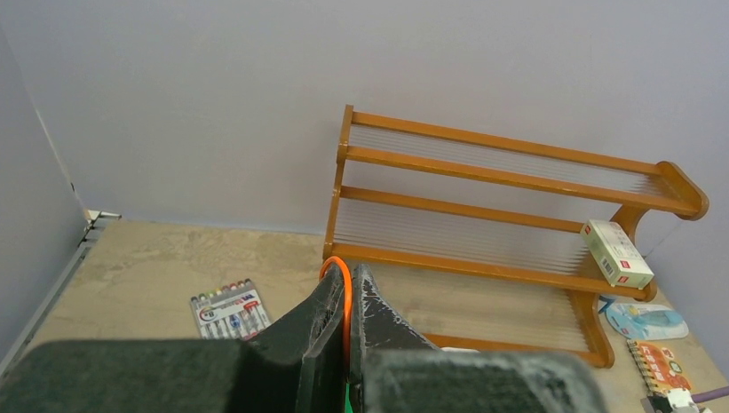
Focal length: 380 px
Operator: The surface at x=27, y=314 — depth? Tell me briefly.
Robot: Close to 56.7 cm.
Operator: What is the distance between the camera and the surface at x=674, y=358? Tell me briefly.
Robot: The camera is 65.4 cm from the surface at x=674, y=358.
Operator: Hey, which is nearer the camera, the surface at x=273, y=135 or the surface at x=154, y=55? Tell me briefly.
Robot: It looks like the surface at x=154, y=55 is nearer.
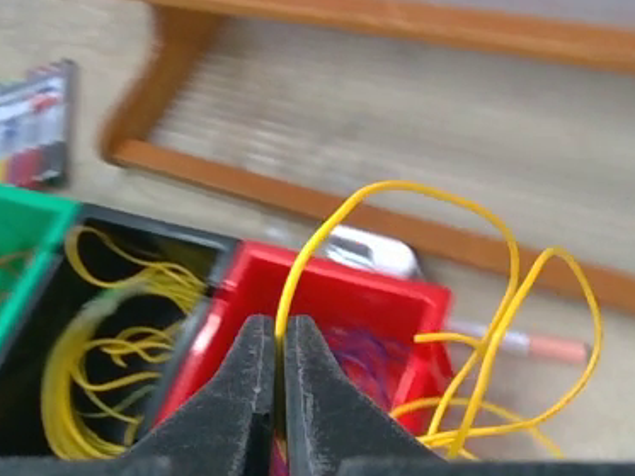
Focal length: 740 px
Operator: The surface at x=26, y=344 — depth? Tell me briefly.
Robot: Close to 42.8 cm.
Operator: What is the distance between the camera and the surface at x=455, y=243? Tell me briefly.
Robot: The camera is 43.7 cm from the surface at x=455, y=243.
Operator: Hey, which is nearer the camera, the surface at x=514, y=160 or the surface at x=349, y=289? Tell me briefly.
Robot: It looks like the surface at x=349, y=289 is nearer.
